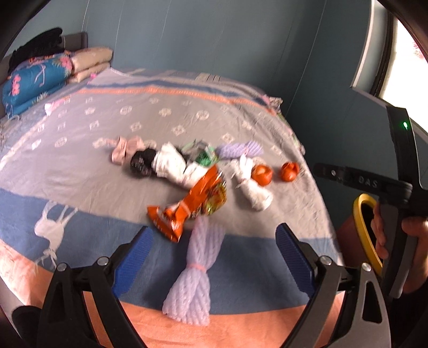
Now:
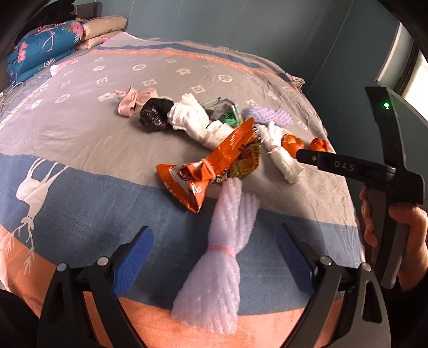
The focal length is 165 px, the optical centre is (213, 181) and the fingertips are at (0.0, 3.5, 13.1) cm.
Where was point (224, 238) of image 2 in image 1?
[196, 259]
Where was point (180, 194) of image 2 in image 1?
[165, 228]
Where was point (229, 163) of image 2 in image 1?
[200, 203]
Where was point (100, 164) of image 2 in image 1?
[104, 207]
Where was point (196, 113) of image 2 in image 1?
[174, 161]
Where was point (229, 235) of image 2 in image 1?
[200, 256]
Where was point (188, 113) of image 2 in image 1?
[168, 162]
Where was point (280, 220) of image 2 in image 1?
[248, 242]
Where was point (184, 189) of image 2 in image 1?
[167, 225]
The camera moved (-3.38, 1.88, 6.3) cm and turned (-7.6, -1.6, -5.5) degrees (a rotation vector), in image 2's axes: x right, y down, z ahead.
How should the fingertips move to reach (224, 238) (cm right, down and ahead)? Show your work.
Same point in image 1: (196, 259)
Lens distortion: too large to triangulate
Depth by eye ≈ 13.8 cm
Right of the camera ≈ 0.9 cm
Down from the camera ≈ 5.0 cm
From the fingertips = (right, down, depth) - fingertips = (0.9, 5.0, 13.8) - (0.0, 3.5, 13.1) = (0.9, 1.5, 0.7) cm
Would closing now pinch that exact spot? maybe
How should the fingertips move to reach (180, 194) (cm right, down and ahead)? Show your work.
Same point in image 1: (165, 228)
Lens distortion: too large to triangulate
Depth by eye ≈ 17.2 cm
Right of the camera ≈ -3.6 cm
Down from the camera ≈ 1.4 cm
From the fingertips = (right, down, depth) - fingertips = (-3.6, 1.4, 17.2) - (0.0, 3.5, 13.1) = (-3.6, -2.1, 4.1) cm
Would closing now pinch that exact spot? no
